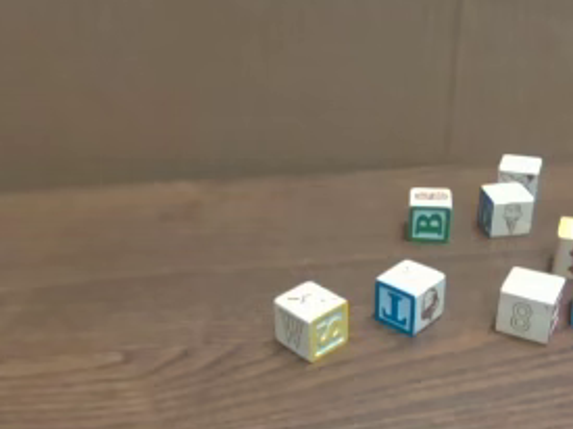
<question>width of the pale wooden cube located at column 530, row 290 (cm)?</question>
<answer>3</answer>
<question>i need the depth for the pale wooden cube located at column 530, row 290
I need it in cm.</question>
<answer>38</answer>
